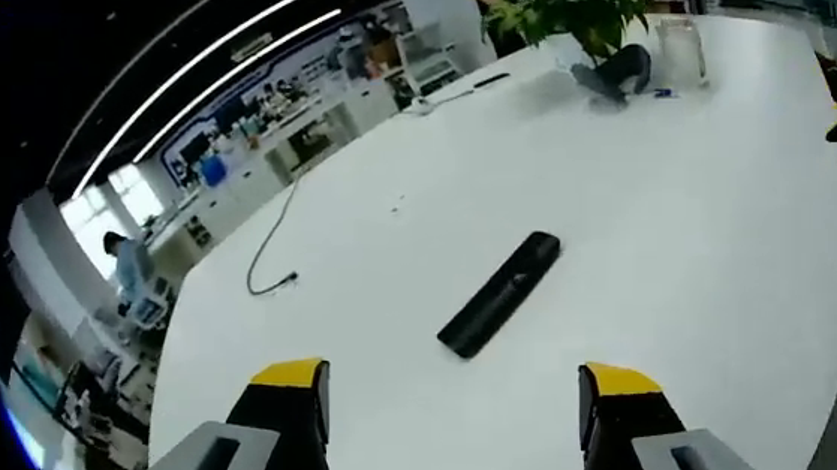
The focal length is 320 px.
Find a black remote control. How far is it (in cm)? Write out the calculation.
Position in the image: (499, 295)
Edges: (488, 280), (517, 307)
Size in the image = √((517 − 488)² + (307 − 280)²) = 40 px
Physical size ≈ 3.8 cm
Depth = focal length × physical size / size in the image = 320 × 3.8 / 40 = 30.4 cm
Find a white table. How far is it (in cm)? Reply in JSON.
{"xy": [711, 256], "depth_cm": 22.0}
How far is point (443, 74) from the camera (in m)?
2.680
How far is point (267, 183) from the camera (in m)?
2.218
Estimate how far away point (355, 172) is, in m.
0.737
